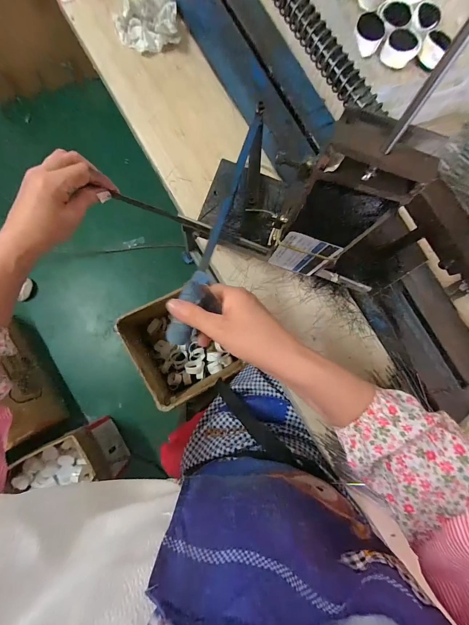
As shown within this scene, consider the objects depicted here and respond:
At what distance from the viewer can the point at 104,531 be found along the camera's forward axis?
0.219 meters

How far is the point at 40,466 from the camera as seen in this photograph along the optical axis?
0.926 metres

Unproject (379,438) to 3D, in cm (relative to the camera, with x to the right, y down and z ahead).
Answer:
(11.8, 10.2, 23.0)

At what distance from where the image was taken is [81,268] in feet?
3.433

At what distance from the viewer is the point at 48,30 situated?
39.05 inches

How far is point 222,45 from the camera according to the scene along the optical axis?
415 mm

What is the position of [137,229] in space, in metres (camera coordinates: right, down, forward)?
(-0.358, -0.309, 1.054)

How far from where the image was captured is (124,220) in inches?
41.02

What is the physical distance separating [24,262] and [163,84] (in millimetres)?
353

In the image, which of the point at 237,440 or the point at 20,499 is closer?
the point at 20,499

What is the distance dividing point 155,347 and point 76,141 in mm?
1003

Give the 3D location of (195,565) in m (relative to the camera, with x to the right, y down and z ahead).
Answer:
(-0.025, 0.161, 0.181)

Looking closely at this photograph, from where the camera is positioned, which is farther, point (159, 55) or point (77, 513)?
point (159, 55)

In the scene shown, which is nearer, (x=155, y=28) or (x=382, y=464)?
(x=382, y=464)

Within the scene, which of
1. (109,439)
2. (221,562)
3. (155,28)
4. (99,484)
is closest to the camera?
(221,562)

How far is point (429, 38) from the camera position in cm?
46.2

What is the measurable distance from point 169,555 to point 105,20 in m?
0.672

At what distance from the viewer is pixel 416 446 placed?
22.9 cm

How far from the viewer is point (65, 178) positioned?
0.953ft

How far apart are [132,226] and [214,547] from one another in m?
1.047

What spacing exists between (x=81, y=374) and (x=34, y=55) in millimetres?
1157

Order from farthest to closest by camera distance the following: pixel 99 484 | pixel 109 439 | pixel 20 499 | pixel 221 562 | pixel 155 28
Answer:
pixel 109 439 → pixel 155 28 → pixel 99 484 → pixel 20 499 → pixel 221 562

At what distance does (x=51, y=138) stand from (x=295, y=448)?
4.839ft
